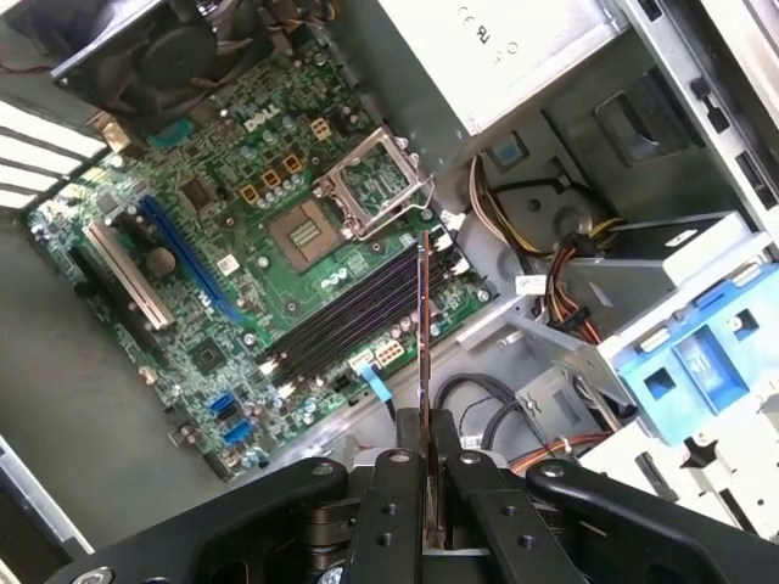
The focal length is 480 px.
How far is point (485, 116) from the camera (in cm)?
20.3
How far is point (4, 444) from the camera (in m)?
0.199
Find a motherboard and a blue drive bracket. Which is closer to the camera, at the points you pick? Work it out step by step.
Motherboard: at (241, 254), depth ≈ 34.6 cm
Blue drive bracket: at (718, 352), depth ≈ 20.7 cm
Comparison: 20.7 < 34.6
Closer: blue drive bracket
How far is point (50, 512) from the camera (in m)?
0.201
